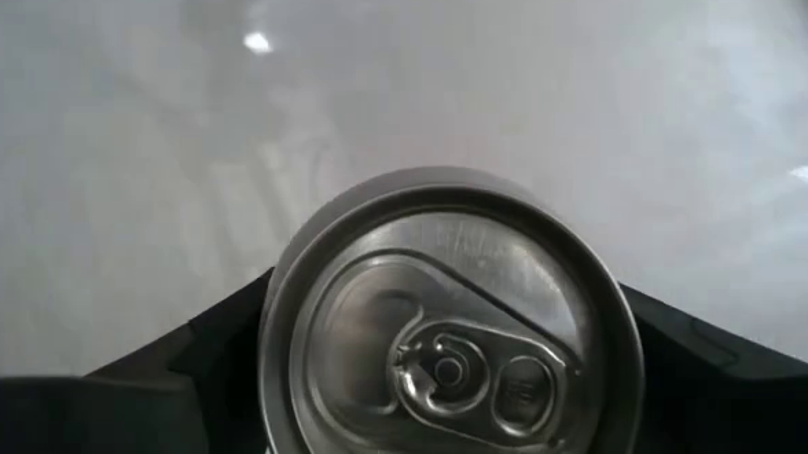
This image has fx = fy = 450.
- fingertip distance (the silver can at [450, 344]): 3.2 cm
